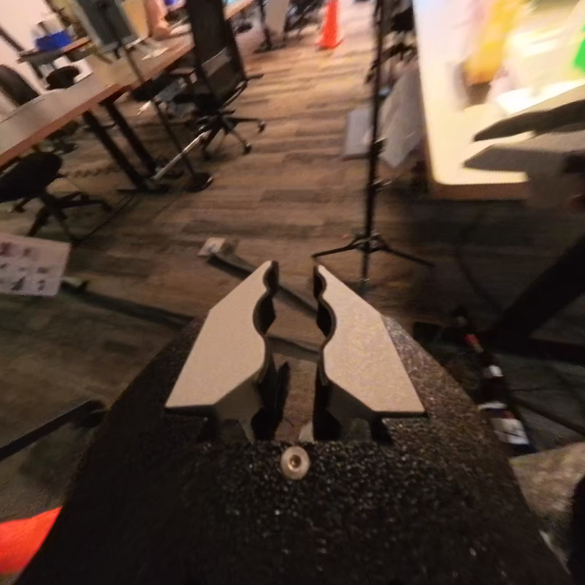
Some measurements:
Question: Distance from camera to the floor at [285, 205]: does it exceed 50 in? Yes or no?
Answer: Yes.

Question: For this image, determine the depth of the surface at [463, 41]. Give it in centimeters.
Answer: Approximately 73.0 cm.

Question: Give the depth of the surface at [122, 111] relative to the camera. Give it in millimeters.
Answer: 3618 mm or so.

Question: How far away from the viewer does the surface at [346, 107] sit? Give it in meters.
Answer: About 2.337 m from the camera.

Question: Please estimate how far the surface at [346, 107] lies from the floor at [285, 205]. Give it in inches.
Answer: Best guess: 57.2 in.

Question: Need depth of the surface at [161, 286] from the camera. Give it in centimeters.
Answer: The surface at [161, 286] sits about 147.3 cm away.

